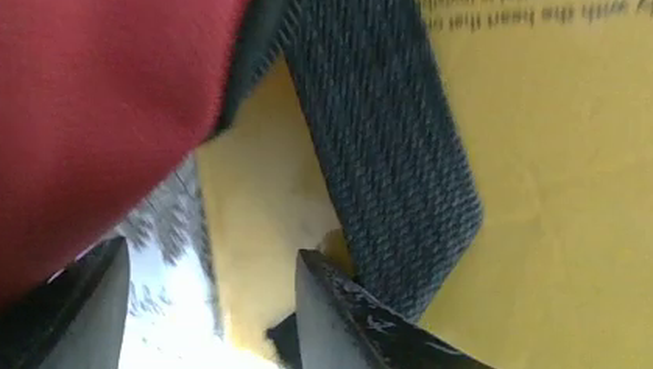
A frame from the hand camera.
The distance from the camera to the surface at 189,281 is 179 millimetres.
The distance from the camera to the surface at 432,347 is 93 millimetres.
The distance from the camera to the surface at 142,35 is 127 millimetres.
